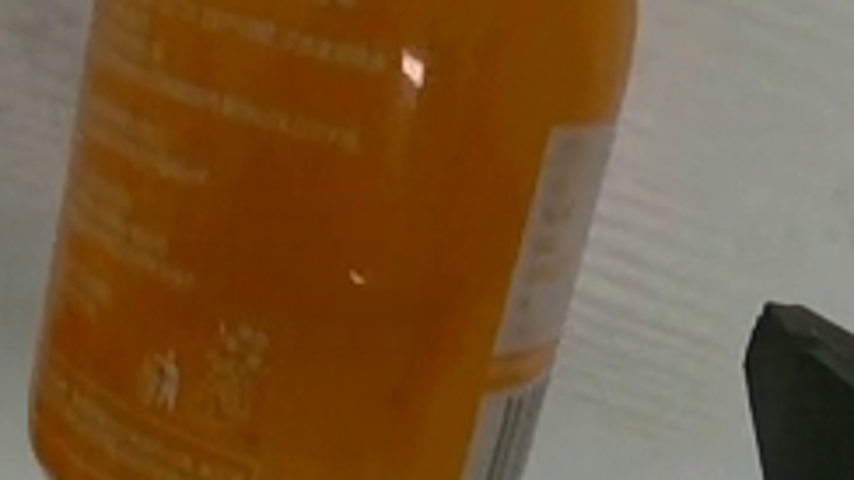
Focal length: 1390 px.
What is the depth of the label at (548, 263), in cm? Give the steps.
Real size ≈ 2.5 cm
Endpoints: (525, 351), (584, 128)
Size in pixels = sqrt((584 - 525)^2 + (351 - 128)^2) = 231 px
Depth = focal length * real size / size in pixels = 1390 * 2.5 / 231 = 15.0 cm
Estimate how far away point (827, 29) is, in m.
0.20
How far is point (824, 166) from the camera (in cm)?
20.8
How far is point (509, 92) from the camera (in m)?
0.14
